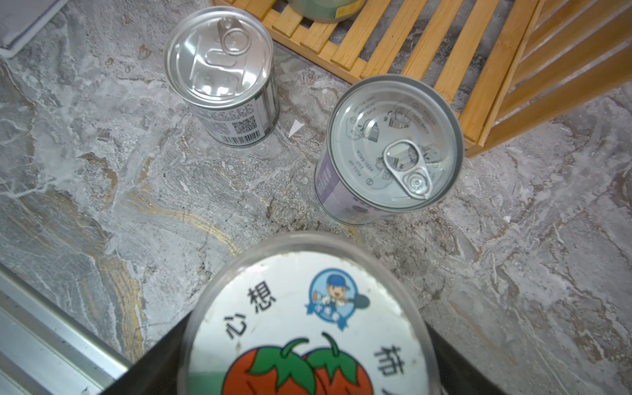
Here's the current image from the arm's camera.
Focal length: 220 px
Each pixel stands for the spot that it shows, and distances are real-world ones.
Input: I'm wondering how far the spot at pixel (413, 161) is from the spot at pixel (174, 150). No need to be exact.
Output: 20cm
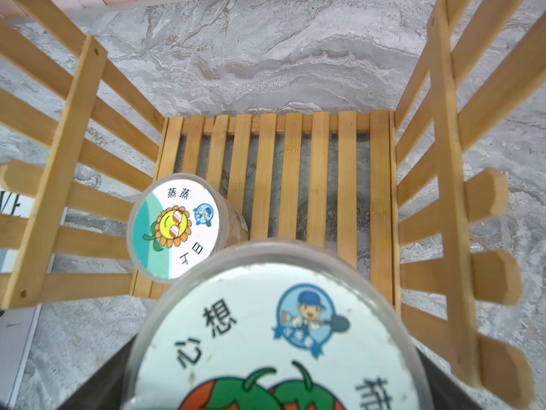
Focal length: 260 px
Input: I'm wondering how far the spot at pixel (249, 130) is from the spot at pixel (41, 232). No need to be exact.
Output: 22cm
